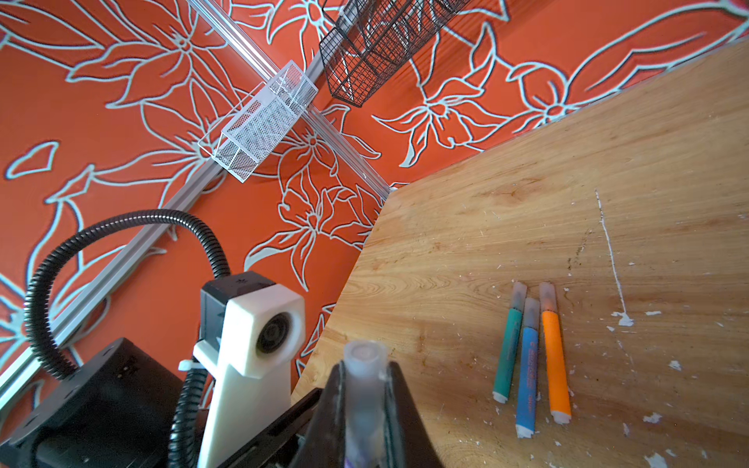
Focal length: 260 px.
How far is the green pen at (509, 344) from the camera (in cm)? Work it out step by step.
Physical size: about 13.4 cm
Edge pixels: (499, 402), (521, 283)
Size in the image = sqrt((521 - 499)^2 + (402 - 283)^2) = 121 px
Depth = focal length * physical size / size in the image = 260 * 13.4 / 121 = 28.8 cm
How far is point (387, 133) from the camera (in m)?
0.734
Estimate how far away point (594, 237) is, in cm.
31.5
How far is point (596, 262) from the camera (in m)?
0.297
